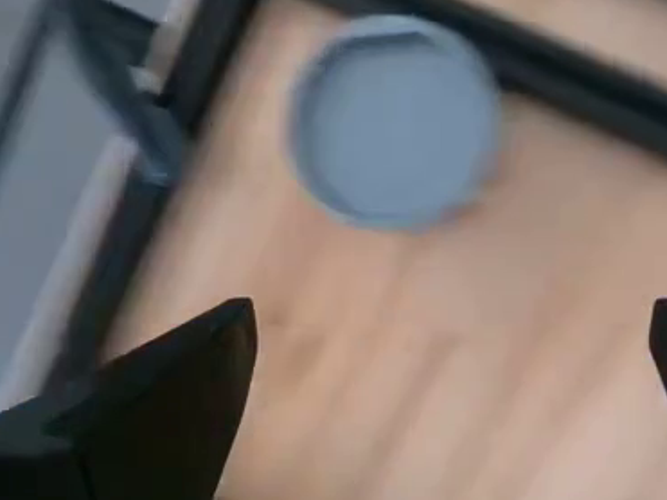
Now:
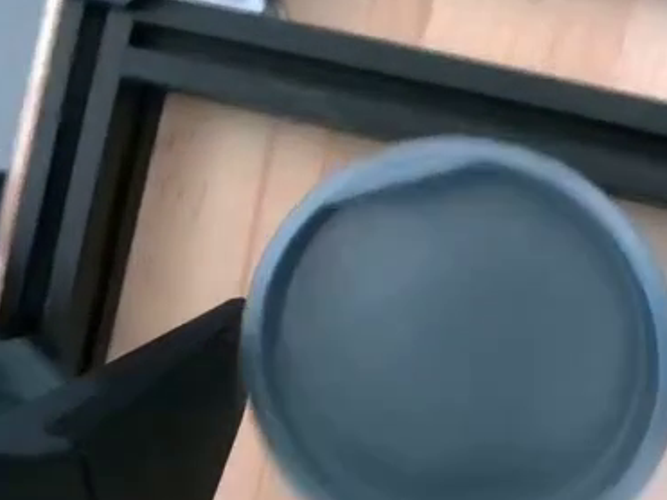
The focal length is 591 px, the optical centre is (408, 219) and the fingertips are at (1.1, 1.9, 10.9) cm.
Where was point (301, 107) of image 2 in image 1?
[349, 6]
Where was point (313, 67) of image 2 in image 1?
out of view
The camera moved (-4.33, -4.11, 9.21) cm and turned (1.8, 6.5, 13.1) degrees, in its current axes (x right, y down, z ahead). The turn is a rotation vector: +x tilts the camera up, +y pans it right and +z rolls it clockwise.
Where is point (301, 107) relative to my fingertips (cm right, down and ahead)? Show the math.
Match in image 1: (349, 6)
Lens distortion: small
Without the rotation = (349, 6) rotated by (-1.8, -6.5, -13.1) degrees = (236, 49)
Parallax in x = 236 − 301 = -65 px
Pixels from centre = 236 − 408 = -172 px
Depth = (focal length × move right − pixels from centre × move ahead) ÷ parallax = (591 × (-4.33) − (-172) × 9.21) ÷ (-65) = (-2559.03 − (-1584.12)) ÷ (-65) = -974.91 ÷ (-65) = 15.0 cm
Right of the camera = (x − centre x) × depth ÷ focal length = (301 − 408) × 15.0 ÷ 591 = -2.7 cm
Down from the camera = (y − centre y) × depth ÷ focal length = (107 − 219) × 15.0 ÷ 591 = -2.8 cm
From the fingertips = (right, down, depth) − fingertips = (-2.7, -2.8, 15.0) − (1.1, 1.9, 10.9) = (-3.8, -4.7, 4.1) cm
Would the fingertips close on that exact spot? no
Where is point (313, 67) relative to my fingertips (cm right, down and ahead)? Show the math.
Match in image 1: out of view, so can't triangulate
Estimated depth ≈ 14.9 cm
Right of the camera = (x − centre x) × depth ÷ focal length = (313 − 408) × 14.9 ÷ 591 = -2.4 cm
Down from the camera = (y − centre y) × depth ÷ focal length = (67 − 219) × 14.9 ÷ 591 = -3.8 cm
From the fingertips = (right, down, depth) − fingertips = (-2.4, -3.8, 14.9) − (1.1, 1.9, 10.9) = (-3.5, -5.7, 4.0) cm
Would the fingertips close on that exact spot? no
